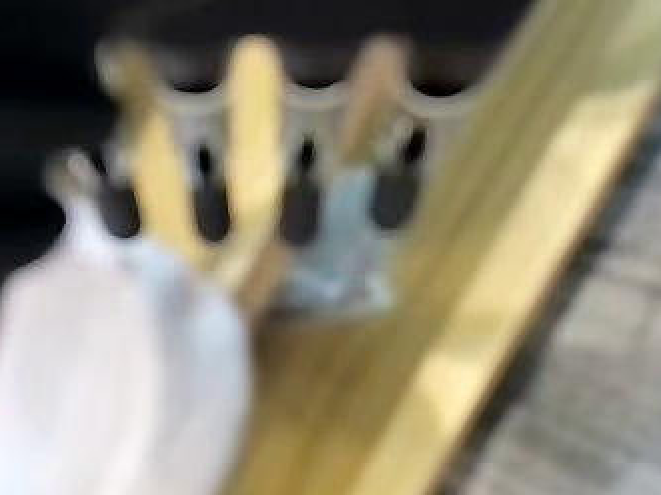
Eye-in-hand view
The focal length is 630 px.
Check if pixel <614, 26> is closer to camera than pixel <214, 240>. Yes or no?
=> no
At what distance from the camera does pixel <398, 148> appear? No need to be exact.
=> roughly 13 cm
Quick one: pixel <214, 14> nearer the lens than pixel <574, 162>? Yes or no?
=> yes
What is the distance between pixel <398, 148> and pixel <614, 26>, measured point to point? No need to be exact.
=> roughly 31 cm
Quick one: depth of pixel <502, 300>? No need to be exact.
=> roughly 35 cm
What distance separates pixel <552, 142> from the camera? No need to be exact.
=> roughly 38 cm
Measure how far pixel <214, 240> and pixel <552, 142> are from each other. No need to be exact.
=> roughly 28 cm
